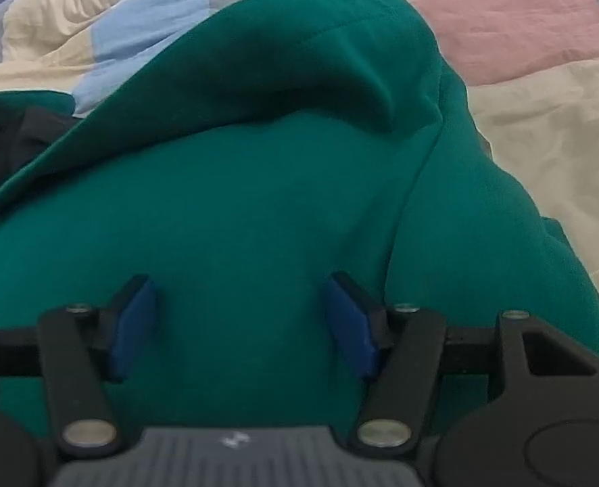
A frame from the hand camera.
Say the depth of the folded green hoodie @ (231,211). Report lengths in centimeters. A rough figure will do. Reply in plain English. Roughly 17 cm.
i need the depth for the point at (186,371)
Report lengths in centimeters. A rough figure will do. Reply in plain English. Looks like 13 cm.
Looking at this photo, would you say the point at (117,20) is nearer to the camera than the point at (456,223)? Nope
